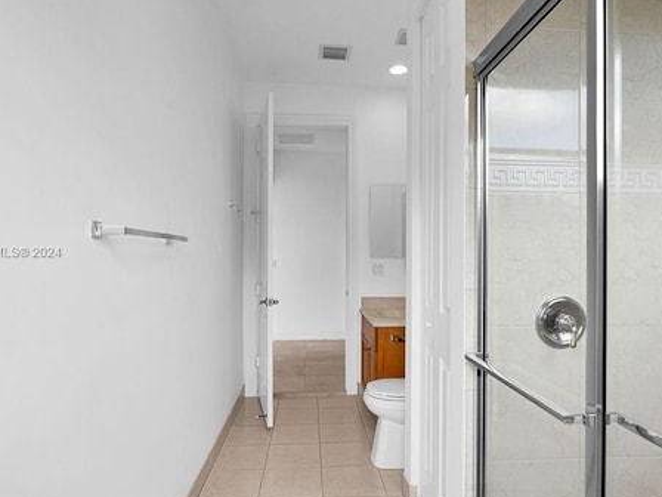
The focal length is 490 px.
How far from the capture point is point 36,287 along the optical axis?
1074 mm

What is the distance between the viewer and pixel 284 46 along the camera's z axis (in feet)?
11.4

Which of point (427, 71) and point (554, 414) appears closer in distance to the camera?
point (554, 414)

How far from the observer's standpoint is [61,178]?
1.17 meters

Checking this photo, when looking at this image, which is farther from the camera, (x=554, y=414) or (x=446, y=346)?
(x=446, y=346)

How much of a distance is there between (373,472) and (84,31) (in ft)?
8.02

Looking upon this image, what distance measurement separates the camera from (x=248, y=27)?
3.22 meters

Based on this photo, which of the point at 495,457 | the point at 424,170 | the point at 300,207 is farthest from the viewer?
the point at 300,207

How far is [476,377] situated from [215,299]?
5.68ft

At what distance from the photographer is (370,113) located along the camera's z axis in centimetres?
417

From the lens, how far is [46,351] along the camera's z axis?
110cm

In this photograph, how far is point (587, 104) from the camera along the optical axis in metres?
1.09

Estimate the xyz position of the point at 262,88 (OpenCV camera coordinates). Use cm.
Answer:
(-58, -135, 412)

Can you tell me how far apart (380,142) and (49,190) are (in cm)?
334

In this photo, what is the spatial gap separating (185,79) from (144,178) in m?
0.77

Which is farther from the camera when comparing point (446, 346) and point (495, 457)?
point (446, 346)

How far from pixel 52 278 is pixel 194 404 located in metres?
1.43

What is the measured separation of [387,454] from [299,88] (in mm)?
2946

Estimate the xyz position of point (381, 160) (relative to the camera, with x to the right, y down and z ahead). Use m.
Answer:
(0.44, -0.76, 4.19)

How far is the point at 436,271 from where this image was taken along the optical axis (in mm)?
2054

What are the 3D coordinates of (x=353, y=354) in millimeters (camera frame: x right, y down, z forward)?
(199, 898, 4118)

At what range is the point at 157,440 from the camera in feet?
5.97

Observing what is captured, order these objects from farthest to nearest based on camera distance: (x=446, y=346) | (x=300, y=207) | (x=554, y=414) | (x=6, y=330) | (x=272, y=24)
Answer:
(x=300, y=207) → (x=272, y=24) → (x=446, y=346) → (x=554, y=414) → (x=6, y=330)
